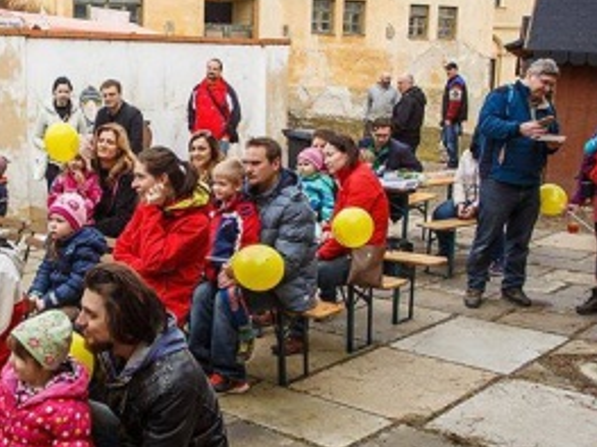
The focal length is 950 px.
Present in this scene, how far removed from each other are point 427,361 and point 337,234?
1000mm

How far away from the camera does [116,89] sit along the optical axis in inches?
356

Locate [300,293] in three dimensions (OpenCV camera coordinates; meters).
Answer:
(0.01, 0.40, 5.43)

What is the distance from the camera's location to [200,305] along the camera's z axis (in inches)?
217

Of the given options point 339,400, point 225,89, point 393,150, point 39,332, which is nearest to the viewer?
point 39,332

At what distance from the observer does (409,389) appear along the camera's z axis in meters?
5.63

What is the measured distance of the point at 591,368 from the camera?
20.3 ft

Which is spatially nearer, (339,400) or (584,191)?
(339,400)

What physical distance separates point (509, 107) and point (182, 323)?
344 centimetres

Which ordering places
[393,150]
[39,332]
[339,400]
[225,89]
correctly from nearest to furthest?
[39,332], [339,400], [393,150], [225,89]

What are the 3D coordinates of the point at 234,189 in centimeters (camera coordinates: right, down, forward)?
(-36, -19, 542)

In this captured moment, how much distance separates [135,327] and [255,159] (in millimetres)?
2411

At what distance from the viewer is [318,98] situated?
97.1 feet

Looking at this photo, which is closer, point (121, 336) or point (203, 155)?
point (121, 336)

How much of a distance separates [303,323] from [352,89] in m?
25.0

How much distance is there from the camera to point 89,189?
6.35 metres

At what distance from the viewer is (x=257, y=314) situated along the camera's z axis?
551 centimetres

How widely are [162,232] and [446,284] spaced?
403 cm

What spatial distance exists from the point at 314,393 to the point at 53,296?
1.65m

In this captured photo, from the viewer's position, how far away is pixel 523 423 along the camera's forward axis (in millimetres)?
5156

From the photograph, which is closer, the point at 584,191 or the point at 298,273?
the point at 298,273

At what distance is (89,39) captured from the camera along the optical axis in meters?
10.6

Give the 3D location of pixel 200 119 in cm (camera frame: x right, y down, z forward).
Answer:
(-115, -122, 1128)
